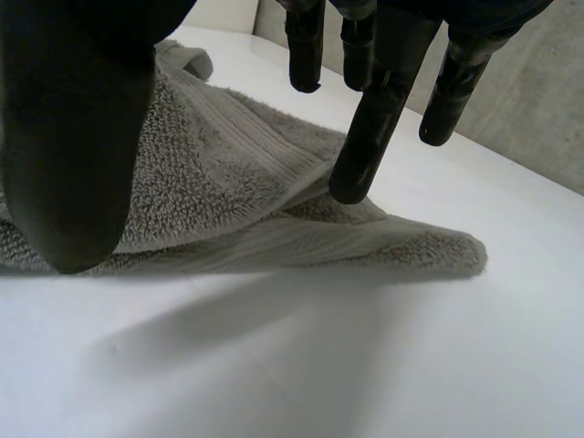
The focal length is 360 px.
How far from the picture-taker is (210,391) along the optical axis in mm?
135

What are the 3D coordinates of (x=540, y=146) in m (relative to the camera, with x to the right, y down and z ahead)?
(0.365, -0.101, 0.516)

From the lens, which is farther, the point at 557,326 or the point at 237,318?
the point at 557,326

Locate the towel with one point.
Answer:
(227, 172)

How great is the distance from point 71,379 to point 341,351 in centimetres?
10.9

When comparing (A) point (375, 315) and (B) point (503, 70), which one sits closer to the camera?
(A) point (375, 315)

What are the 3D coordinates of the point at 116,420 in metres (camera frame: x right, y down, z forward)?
(-0.058, 0.068, 0.119)

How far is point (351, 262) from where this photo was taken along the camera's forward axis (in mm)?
218

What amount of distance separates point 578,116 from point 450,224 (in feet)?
1.099

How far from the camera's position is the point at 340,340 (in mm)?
170

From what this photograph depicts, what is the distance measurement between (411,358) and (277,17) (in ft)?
2.711

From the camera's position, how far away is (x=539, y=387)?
0.179 m

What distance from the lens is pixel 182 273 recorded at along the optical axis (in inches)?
7.00

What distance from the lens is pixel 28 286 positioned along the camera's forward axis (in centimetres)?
15.2

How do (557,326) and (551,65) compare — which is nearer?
(557,326)

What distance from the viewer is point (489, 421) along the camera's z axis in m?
0.154

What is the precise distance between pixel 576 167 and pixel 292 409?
21.71 inches

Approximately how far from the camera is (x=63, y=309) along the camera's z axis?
14.7 cm
